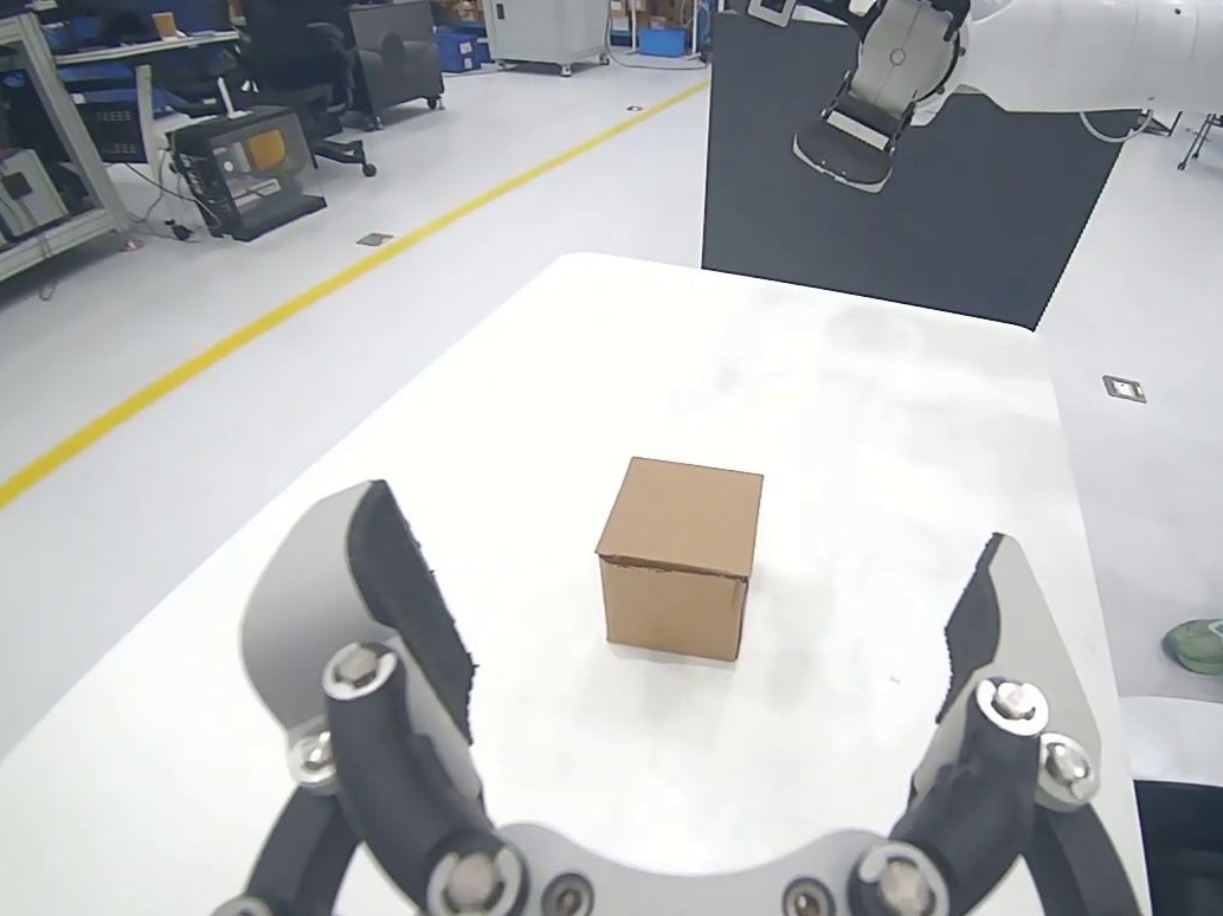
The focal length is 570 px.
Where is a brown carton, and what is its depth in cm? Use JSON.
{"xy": [682, 529], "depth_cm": 30.6}
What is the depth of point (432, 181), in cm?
287.6
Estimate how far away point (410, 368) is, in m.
1.673
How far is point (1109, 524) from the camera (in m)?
1.378
